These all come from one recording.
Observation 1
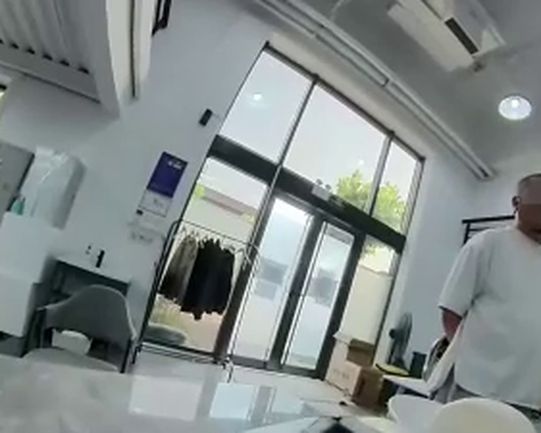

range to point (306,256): 4.19 meters
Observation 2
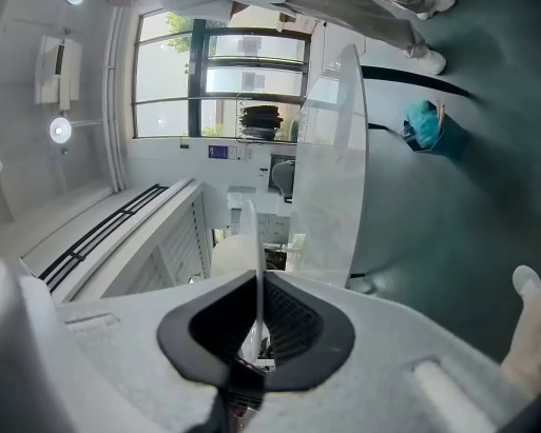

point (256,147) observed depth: 3.29 meters
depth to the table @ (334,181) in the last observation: 0.47 meters
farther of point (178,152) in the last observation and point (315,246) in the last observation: point (178,152) in the last observation
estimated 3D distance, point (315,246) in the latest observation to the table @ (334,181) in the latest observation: 0.26 meters
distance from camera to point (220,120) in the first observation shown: 3.73 meters
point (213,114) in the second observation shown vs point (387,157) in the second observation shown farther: point (213,114) in the second observation shown
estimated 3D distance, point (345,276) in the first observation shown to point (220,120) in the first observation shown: 2.84 meters
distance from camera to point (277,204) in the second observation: 3.52 meters
